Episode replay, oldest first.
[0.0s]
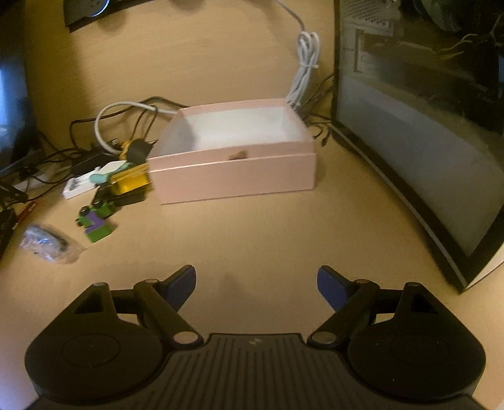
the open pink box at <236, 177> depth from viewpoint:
0.281m
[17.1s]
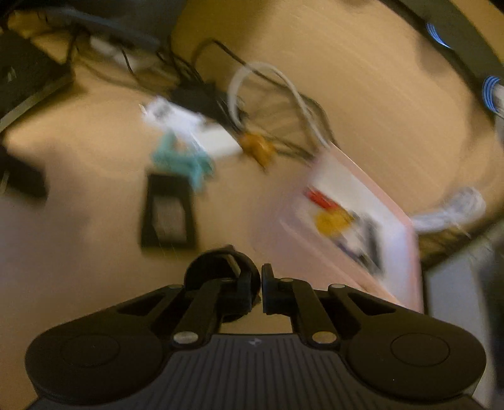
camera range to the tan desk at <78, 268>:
0.145m
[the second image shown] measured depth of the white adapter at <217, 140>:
0.281m
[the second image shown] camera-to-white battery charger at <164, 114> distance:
0.280m
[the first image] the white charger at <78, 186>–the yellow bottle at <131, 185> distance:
0.153m
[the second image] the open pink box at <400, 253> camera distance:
0.321m
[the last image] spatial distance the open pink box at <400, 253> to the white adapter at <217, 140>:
0.317m
